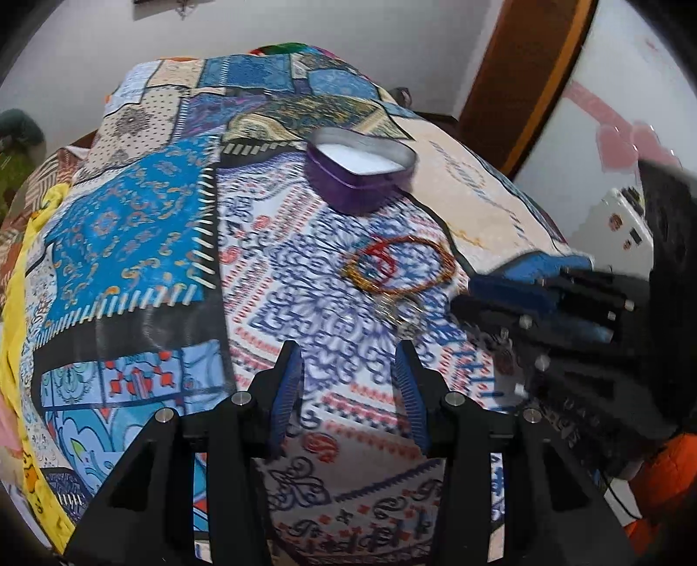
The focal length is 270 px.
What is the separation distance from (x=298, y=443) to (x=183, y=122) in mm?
578

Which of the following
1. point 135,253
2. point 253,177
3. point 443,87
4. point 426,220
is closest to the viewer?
point 135,253

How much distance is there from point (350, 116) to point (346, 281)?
0.264 m

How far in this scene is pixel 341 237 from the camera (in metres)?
0.183

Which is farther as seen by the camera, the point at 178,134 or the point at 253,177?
the point at 178,134

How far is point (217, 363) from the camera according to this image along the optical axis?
131 mm

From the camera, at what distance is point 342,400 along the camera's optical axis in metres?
0.119

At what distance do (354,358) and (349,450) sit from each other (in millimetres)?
50

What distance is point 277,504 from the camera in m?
0.088

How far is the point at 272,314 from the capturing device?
6.19 inches

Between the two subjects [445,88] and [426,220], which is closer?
[426,220]

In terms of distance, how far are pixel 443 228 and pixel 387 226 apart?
4.4cm

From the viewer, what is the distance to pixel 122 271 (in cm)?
13.6

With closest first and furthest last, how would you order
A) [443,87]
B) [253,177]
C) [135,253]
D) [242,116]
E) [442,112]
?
[135,253], [253,177], [242,116], [443,87], [442,112]

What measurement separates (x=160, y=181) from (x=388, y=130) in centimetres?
28.5

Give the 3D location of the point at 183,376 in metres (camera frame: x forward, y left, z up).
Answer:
(0.122, 0.093, -0.054)

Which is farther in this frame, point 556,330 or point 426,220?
point 426,220

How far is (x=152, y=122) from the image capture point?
363mm

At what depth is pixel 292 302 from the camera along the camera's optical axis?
15.9cm

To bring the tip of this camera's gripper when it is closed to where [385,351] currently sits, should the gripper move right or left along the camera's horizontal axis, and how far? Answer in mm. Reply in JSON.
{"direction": "right", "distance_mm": 20}

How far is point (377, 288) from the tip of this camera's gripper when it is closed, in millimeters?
49

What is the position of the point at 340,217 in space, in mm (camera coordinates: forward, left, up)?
(194, 6, 46)

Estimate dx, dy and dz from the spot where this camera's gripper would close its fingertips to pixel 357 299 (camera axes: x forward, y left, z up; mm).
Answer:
(30, -5, 23)

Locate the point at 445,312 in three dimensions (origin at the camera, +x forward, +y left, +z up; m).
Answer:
(0.158, -0.060, -0.020)

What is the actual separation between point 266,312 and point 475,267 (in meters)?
0.145

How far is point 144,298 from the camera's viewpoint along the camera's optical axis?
13.3 centimetres

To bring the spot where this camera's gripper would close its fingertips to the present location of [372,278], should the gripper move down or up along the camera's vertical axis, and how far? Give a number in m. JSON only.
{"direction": "up", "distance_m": 0.036}
